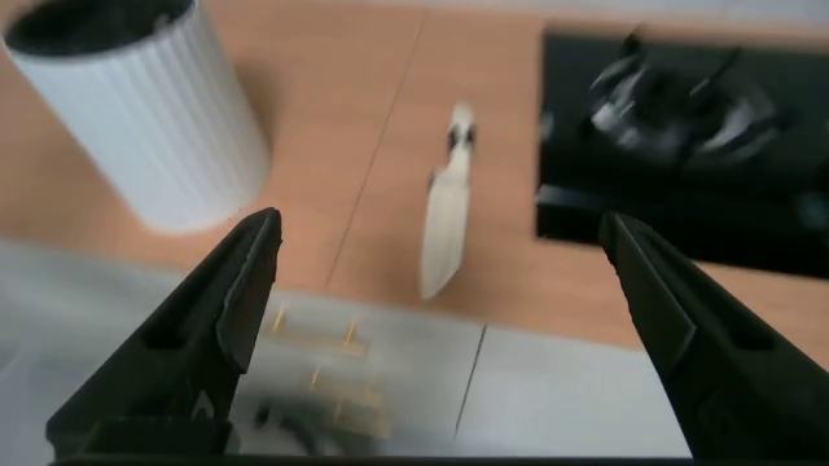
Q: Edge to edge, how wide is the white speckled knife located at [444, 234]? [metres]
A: 0.040
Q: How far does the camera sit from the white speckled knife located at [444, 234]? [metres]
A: 0.414
